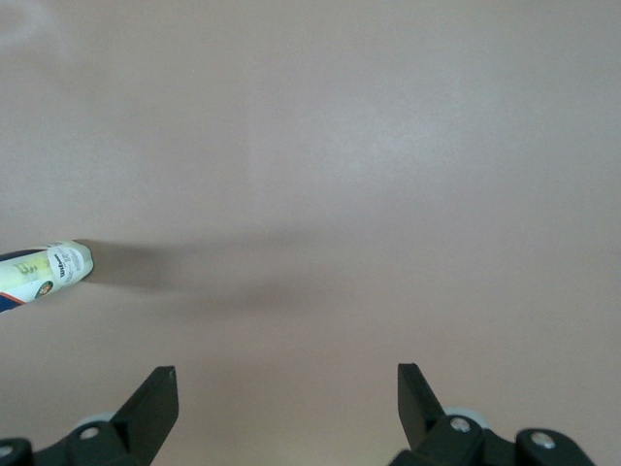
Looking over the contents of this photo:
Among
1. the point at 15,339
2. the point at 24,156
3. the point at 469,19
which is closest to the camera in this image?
the point at 469,19

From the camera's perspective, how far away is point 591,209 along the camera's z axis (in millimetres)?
599

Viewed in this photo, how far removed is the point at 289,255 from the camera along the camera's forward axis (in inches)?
24.61

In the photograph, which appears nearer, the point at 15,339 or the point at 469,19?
the point at 469,19

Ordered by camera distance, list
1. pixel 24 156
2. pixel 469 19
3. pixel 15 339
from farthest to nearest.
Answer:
pixel 15 339 → pixel 24 156 → pixel 469 19

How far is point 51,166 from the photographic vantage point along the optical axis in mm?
612

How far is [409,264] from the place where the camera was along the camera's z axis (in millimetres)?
622

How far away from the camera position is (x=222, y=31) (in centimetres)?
57.5

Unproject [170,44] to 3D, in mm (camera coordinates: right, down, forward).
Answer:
(-222, -296, 580)

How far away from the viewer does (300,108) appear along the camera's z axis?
23.19 inches

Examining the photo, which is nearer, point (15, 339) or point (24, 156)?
point (24, 156)

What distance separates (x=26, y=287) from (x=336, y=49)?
1.801ft

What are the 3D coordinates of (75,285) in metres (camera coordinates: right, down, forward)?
(-0.409, 0.088, 0.641)

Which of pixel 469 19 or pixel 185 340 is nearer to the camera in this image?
pixel 469 19

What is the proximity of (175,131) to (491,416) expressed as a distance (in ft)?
2.39

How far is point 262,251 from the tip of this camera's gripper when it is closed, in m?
0.47

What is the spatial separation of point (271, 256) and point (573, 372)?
1.827 ft

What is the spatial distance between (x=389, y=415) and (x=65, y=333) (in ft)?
1.94

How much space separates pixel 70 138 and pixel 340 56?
45.3cm

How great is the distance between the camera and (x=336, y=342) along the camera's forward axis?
646 mm

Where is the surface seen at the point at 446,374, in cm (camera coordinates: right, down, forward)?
(23.3, 24.3, 64.9)

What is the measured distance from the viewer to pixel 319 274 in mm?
629

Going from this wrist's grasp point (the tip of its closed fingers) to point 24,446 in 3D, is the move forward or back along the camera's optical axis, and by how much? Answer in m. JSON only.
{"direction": "back", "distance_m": 0.068}

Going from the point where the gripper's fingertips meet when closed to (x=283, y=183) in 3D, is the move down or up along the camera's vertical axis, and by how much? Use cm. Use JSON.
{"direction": "up", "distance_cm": 14.3}

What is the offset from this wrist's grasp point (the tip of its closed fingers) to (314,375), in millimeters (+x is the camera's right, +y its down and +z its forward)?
(14, 187, 492)

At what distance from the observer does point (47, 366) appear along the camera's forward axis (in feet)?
2.19

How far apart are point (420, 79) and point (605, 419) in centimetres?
66.6
